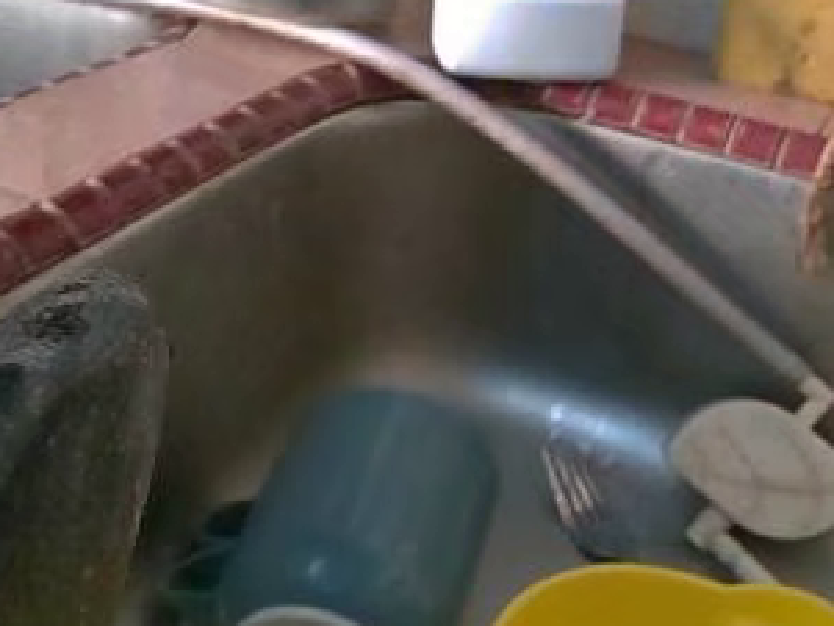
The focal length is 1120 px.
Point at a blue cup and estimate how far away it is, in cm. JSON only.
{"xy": [342, 591], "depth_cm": 34.2}
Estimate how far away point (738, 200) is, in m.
0.441
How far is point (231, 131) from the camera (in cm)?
40.7
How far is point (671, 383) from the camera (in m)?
0.477
